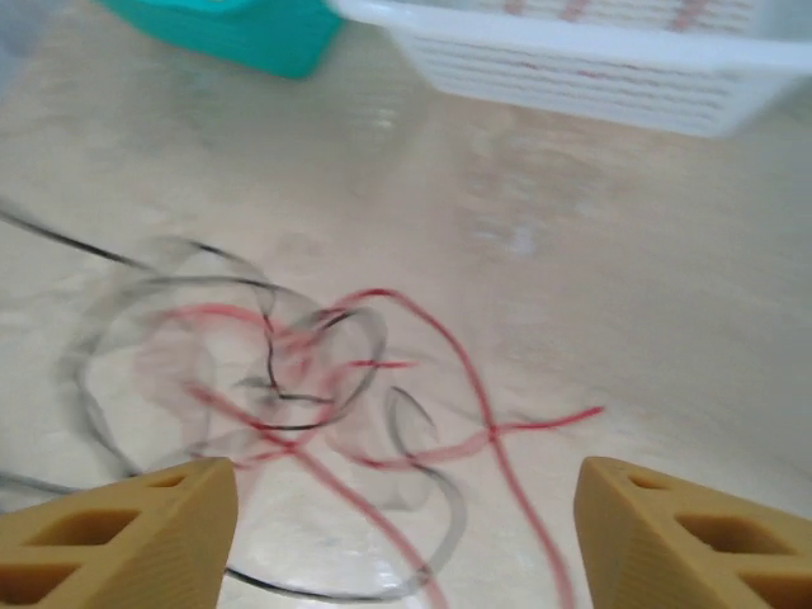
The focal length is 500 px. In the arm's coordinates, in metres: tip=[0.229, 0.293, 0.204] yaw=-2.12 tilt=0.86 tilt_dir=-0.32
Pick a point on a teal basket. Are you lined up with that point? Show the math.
Teal basket: at (277, 37)
Spot straight below the gripper: (496, 488)
Gap right in the picture ≈ -0.124 m
Gap up in the picture ≈ 0.283 m
Picture right, in the arm's axes = (cos(yaw), sin(yaw)) = (cos(-2.12), sin(-2.12)) = (-0.522, -0.853)
Picture up, in the arm's axes = (-sin(yaw), cos(yaw)) = (0.853, -0.522)
Move = gap right × picture right + gap up × picture up = -0.124 × (-0.522, -0.853) + 0.283 × (0.853, -0.522) = (0.306, -0.042) m
Goal = tip + move = (0.229, 0.293) + (0.306, -0.042) = (0.535, 0.251) m
Length of the move = √(0.306² + (-0.042)²) = 0.309 m
Lined up (within 0.02 m)? 0.309 ≥ 0.02, so no
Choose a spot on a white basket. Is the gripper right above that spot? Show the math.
White basket: at (607, 60)
Spot straight below the gripper: (496, 488)
Gap right in the picture ≈ 0.067 m
Gap up in the picture ≈ 0.172 m
Picture right, in the arm's axes = (cos(yaw), sin(yaw)) = (cos(-2.12), sin(-2.12)) = (-0.522, -0.853)
Picture up, in the arm's axes = (-sin(yaw), cos(yaw)) = (0.853, -0.522)
Move = gap right × picture right + gap up × picture up = 0.067 × (-0.522, -0.853) + 0.172 × (0.853, -0.522) = (0.112, -0.147) m
Goal = tip + move = (0.229, 0.293) + (0.112, -0.147) = (0.341, 0.146) m
Length of the move = √(0.112² + (-0.147)²) = 0.185 m
Lined up (within 0.02 m)? 0.185 ≥ 0.02, so no
